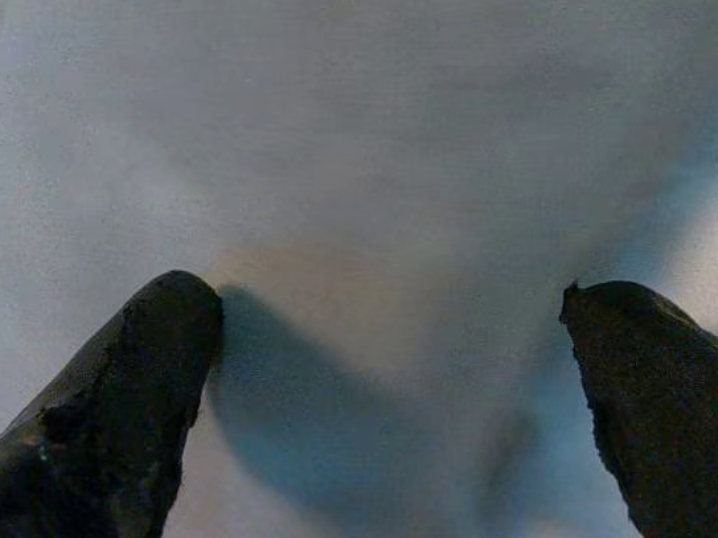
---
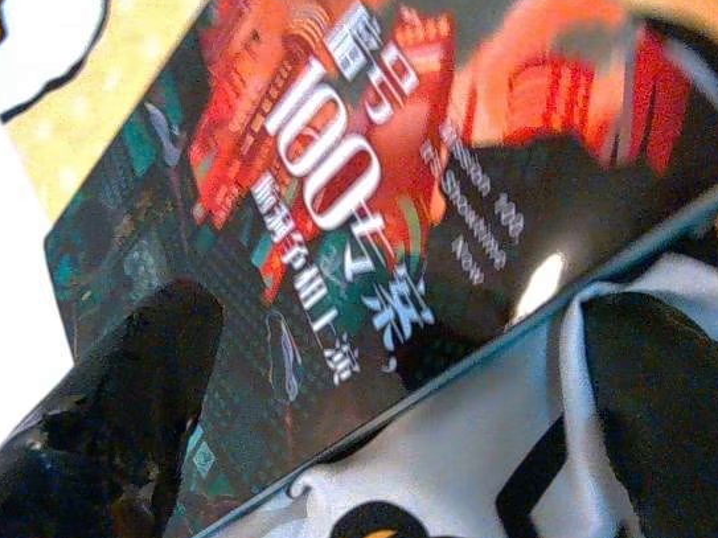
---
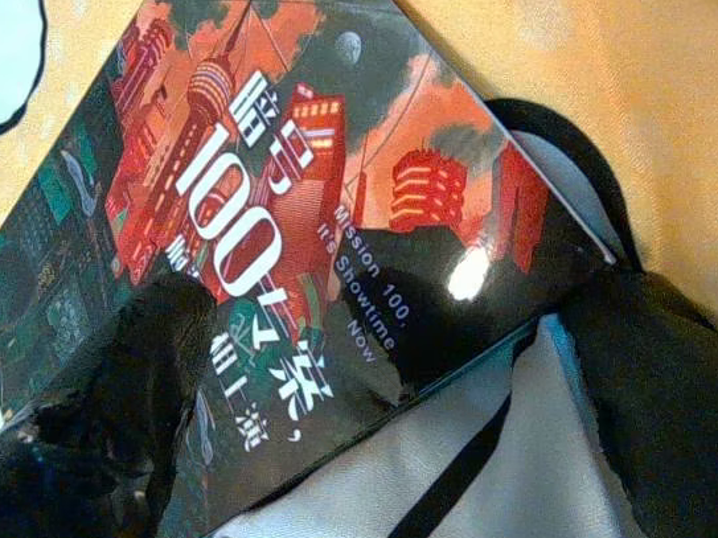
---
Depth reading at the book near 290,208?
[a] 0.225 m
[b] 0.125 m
[b] 0.125 m
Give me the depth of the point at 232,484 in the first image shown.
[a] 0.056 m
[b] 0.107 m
[b] 0.107 m
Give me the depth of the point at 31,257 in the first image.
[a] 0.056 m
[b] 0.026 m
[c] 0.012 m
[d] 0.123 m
[d] 0.123 m
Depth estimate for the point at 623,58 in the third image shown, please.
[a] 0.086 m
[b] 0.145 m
[a] 0.086 m
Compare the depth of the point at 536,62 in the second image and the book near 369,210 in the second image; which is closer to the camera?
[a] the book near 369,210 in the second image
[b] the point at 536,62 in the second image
[b] the point at 536,62 in the second image
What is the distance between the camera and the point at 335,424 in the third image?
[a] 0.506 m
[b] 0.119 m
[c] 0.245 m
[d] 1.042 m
[b] 0.119 m
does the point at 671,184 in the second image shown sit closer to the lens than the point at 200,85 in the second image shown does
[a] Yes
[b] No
[a] Yes
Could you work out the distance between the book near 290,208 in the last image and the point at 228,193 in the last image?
0.022 m
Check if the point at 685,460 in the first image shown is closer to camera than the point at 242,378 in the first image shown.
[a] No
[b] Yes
[b] Yes
